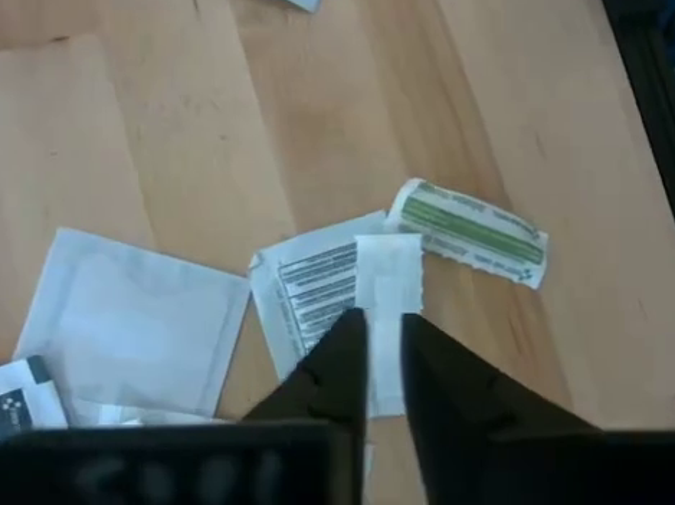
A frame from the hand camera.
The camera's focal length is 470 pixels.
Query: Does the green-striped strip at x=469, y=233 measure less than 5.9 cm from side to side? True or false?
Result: true
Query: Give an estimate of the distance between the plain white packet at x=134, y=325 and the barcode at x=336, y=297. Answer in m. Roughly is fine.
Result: 0.07 m
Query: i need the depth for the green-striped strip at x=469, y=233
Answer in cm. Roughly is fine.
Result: 17 cm
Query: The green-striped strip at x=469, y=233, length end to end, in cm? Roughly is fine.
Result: 6 cm
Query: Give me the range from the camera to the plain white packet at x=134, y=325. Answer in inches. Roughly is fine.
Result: 6 in
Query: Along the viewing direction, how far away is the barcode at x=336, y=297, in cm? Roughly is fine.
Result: 16 cm
